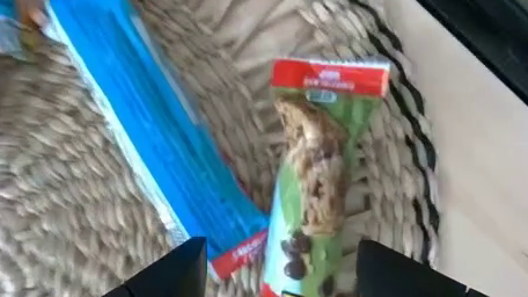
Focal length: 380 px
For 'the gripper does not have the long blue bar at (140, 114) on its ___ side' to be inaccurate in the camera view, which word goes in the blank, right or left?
Left
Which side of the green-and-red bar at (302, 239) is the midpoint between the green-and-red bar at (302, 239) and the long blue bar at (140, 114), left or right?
Left
